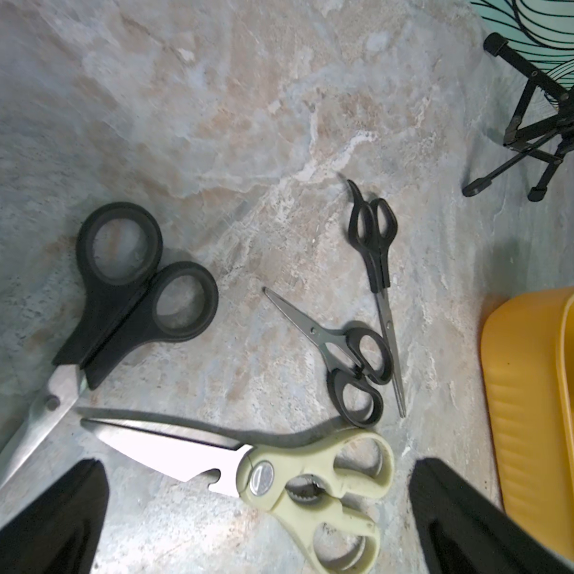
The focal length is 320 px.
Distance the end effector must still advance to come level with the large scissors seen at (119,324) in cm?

4.9cm

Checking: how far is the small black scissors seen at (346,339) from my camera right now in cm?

20.9cm

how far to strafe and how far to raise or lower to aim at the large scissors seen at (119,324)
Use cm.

left 5.7cm, up 1.8cm

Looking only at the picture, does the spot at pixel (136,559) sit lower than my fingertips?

yes

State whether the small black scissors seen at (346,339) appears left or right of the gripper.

right

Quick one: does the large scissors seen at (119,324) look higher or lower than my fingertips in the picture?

higher

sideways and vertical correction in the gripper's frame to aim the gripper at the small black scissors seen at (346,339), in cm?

right 5.7cm, down 3.2cm

